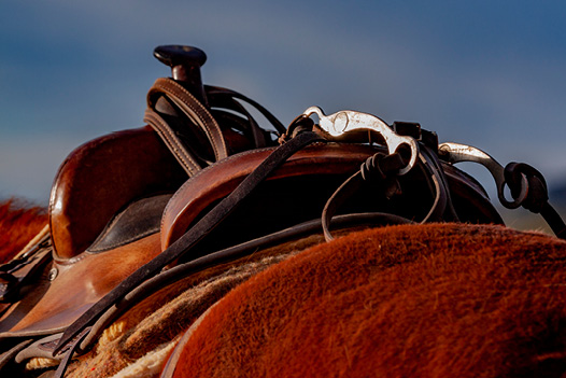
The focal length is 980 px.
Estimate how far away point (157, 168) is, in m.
1.203
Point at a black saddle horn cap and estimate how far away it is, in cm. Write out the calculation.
Pixel: (184, 67)
Endpoints: (168, 45), (207, 103)
Apparent size = √((207 − 168)² + (103 − 45)²) = 70 px
Real size ≈ 9.0 cm
Depth = focal length × real size ÷ apparent size = 980 × 9.0 ÷ 70 = 126.0 cm
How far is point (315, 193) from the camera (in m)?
0.938
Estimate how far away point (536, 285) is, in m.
0.660
